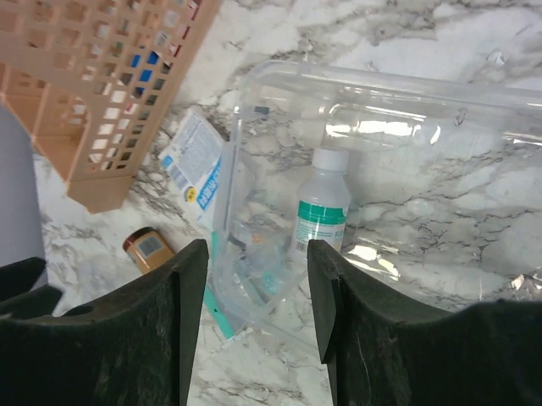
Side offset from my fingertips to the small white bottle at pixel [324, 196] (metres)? In the left-right direction, the small white bottle at pixel [324, 196] is displaced from the claw by 0.050 metres right.
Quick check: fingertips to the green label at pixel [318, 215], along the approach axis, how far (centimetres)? To be level with the green label at pixel [318, 215], the gripper must still advance 8.2 centimetres.
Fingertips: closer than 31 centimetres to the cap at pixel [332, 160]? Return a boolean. true
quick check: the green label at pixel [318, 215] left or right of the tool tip To reach the green label at pixel [318, 215], the hand has to go right.
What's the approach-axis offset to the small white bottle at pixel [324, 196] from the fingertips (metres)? In the pointing direction, the distance still to close between the jaws and the small white bottle at pixel [324, 196] is 0.092 metres.
